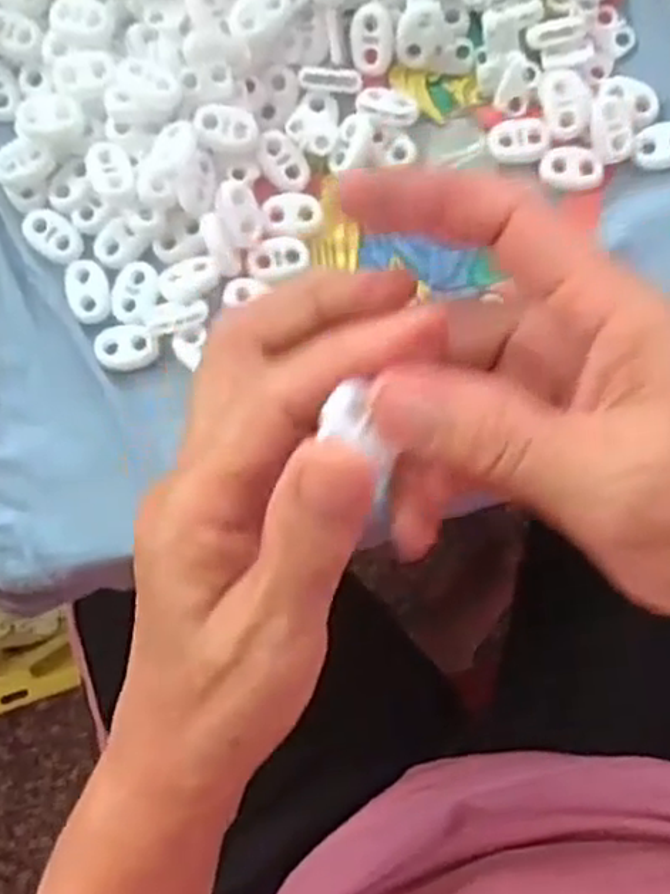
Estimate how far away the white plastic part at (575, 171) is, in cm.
32.3
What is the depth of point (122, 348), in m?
0.32
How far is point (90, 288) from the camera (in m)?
0.32
